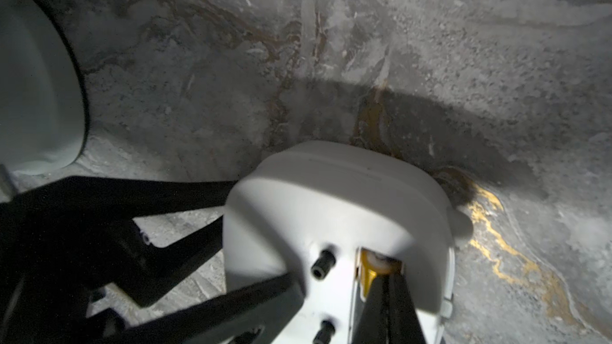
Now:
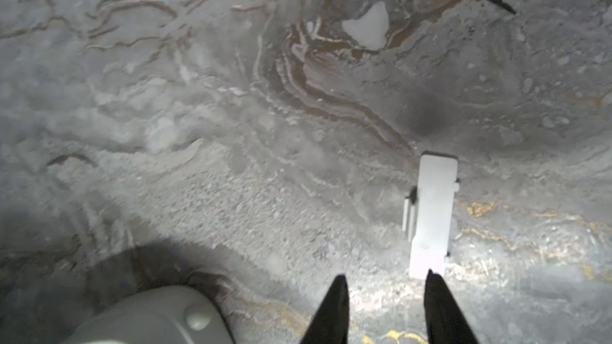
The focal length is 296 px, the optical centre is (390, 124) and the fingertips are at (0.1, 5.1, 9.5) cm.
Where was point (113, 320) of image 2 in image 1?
[360, 179]
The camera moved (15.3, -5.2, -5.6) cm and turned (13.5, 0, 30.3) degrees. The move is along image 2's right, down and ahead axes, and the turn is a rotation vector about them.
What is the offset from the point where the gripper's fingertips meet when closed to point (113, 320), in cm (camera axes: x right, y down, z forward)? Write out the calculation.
Same point in image 1: (360, 179)
Lens distortion: small
Without the rotation = (360, 179) rotated by (-13.5, 0, -30.3) degrees = (411, 261)
Shift in x = 411 − 113 = 298 px
Pixels from centre = 411 − 390 = 21 px
Depth = (focal length × move right − pixels from centre × move ahead) / shift = (296 × 15.3 − 21 × (-5.6)) / 298 = (4528.8 − (-117.6)) / 298 = 4646.4 / 298 = 15.6 cm
Right of the camera ≈ -14.6 cm
Down from the camera ≈ 9.7 cm
Offset = (right, down, depth) − fingertips = (-14.6, 9.7, 15.6) − (0.1, 5.1, 9.5) = (-14.7, 4.6, 6.1) cm
If I closed now, would that point be between the fingertips? no
